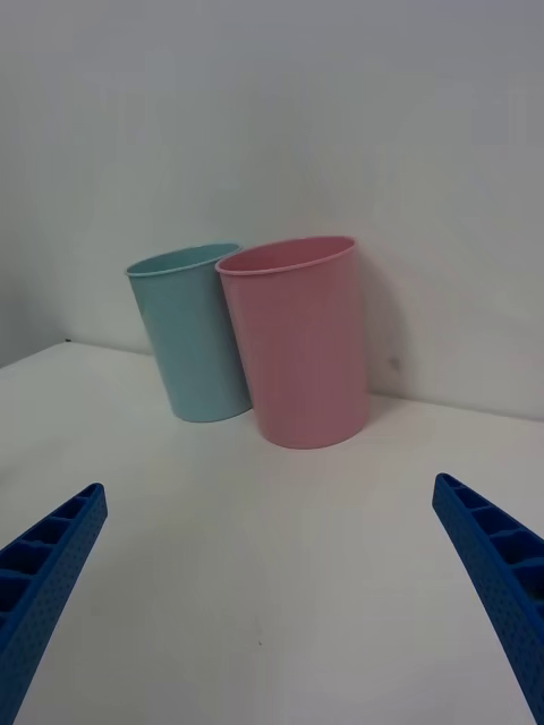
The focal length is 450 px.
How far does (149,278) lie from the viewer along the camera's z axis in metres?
0.548

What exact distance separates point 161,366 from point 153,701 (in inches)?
15.79

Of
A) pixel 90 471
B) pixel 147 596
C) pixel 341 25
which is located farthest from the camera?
pixel 90 471

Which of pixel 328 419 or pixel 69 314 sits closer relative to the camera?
pixel 328 419

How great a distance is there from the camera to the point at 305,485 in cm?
47.8

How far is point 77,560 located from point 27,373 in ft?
3.032

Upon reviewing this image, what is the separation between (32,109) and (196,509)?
786 millimetres

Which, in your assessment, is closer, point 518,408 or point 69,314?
point 518,408

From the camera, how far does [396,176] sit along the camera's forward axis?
486 mm

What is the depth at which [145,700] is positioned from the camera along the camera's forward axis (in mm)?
305

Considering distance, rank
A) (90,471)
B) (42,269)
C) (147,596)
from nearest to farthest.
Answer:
1. (147,596)
2. (90,471)
3. (42,269)

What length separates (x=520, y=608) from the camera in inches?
3.67

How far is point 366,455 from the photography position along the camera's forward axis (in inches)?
19.92

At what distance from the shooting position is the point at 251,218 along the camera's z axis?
2.052ft

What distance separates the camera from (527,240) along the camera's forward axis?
43.8 cm

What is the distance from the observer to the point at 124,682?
1.045ft

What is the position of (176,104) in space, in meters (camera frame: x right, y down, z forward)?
(-0.127, -0.366, 0.617)

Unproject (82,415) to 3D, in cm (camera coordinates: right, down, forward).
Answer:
(-30.0, 8.0, 72.0)

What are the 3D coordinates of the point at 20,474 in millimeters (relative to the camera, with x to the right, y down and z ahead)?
(-329, 145, 590)

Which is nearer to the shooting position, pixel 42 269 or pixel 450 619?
pixel 450 619

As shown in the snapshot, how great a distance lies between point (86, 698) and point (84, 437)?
0.389 m

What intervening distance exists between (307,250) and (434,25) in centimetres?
26.0

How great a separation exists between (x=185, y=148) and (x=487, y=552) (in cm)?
66.5
